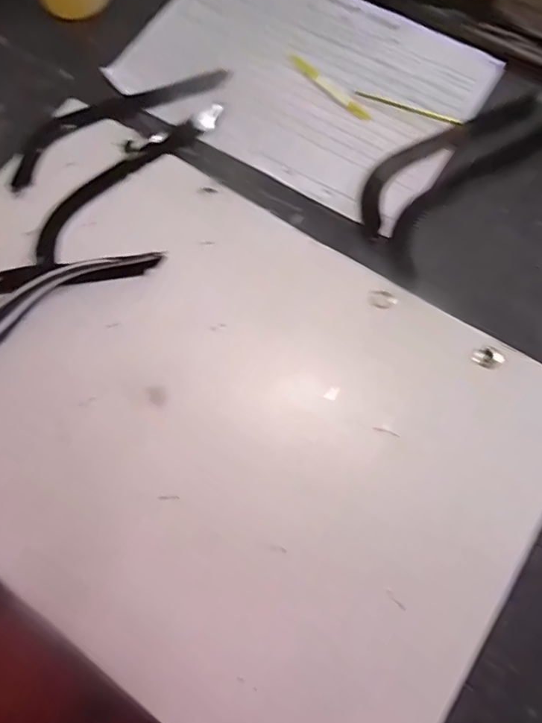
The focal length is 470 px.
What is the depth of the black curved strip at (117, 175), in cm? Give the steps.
Edge pixels: (35, 258), (218, 103)
True size across the line of sight ~ 19.5 cm
Size in pixels = sqrt((218 - 35)**2 + (258 - 103)**2) = 240 px
Distance = focal length * true size / size in pixels = 470 * 19.5 / 240 = 38.2 cm
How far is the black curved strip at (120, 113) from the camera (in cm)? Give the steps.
Edge pixels: (10, 186), (228, 70)
True size across the line of sight ~ 20.9 cm
Size in pixels = sqrt((228 - 10)**2 + (186 - 70)**2) = 247 px
Distance = focal length * true size / size in pixels = 470 * 20.9 / 247 = 39.8 cm
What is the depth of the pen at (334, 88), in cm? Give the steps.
Edge pixels: (289, 55), (369, 120)
True size across the line of sight ~ 8.8 cm
Size in pixels = sqrt((369 - 289)**2 + (120 - 55)**2) = 103 px
Distance = focal length * true size / size in pixels = 470 * 8.8 / 103 = 40.2 cm
